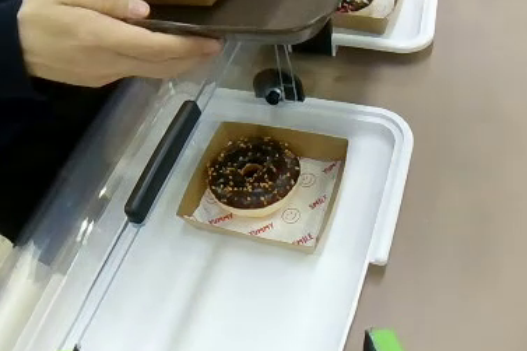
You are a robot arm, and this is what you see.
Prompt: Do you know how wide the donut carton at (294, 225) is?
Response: The donut carton at (294, 225): about 14.6 cm.

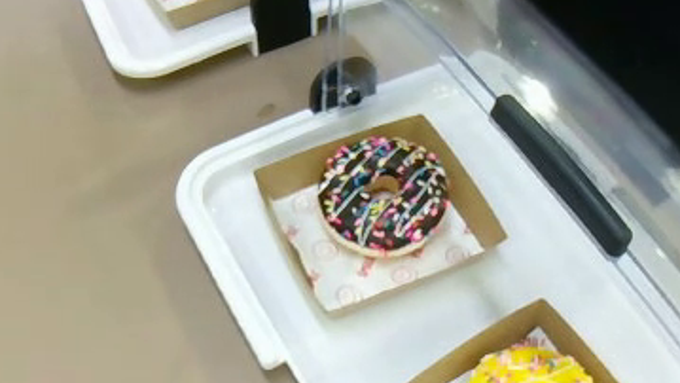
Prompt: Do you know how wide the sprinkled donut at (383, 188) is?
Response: The sprinkled donut at (383, 188): about 9.0 cm.

